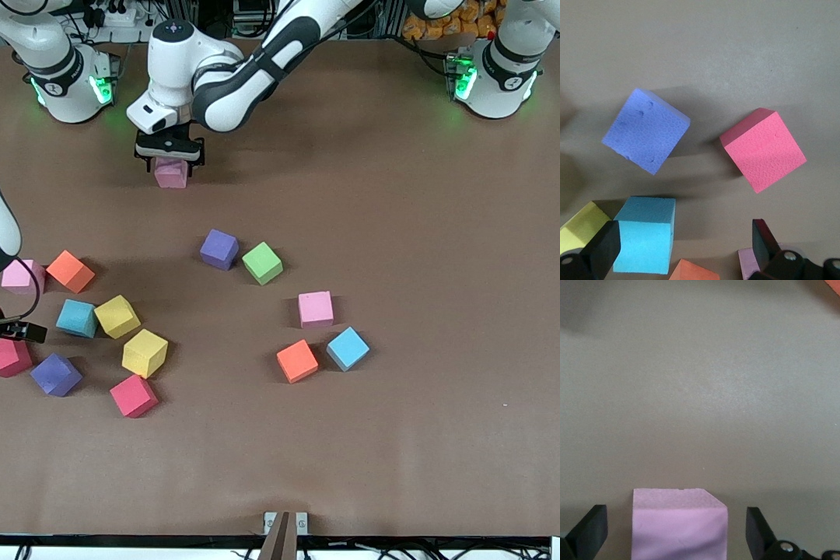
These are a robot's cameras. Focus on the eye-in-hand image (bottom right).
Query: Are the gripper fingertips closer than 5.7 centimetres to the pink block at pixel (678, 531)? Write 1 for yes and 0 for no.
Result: 1
